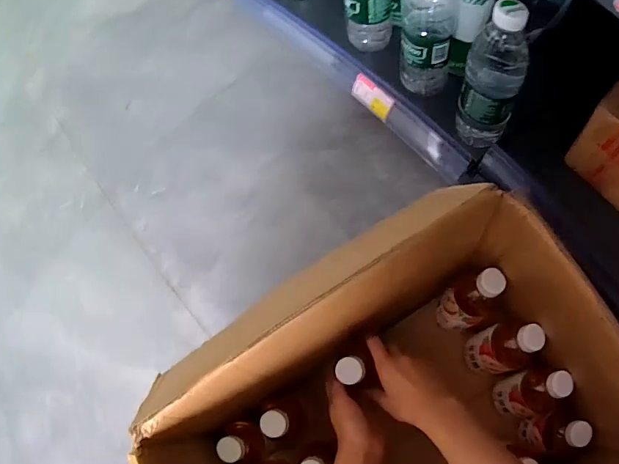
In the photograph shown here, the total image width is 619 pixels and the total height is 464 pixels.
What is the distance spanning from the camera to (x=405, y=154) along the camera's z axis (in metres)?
0.696

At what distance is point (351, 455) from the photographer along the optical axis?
401 millimetres

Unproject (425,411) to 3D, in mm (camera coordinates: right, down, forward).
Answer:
(109, 169, 396)

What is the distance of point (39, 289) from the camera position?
0.740 meters

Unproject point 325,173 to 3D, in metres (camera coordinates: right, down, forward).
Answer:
(0.024, -0.093, 0.713)

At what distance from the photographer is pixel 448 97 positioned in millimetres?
592

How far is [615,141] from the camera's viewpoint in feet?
1.347

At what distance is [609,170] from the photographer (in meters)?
0.453

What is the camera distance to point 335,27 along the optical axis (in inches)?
27.60

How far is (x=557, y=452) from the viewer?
420 mm

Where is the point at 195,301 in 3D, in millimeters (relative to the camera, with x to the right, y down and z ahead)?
(-176, 103, 675)

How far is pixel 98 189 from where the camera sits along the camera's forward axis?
78.9 cm
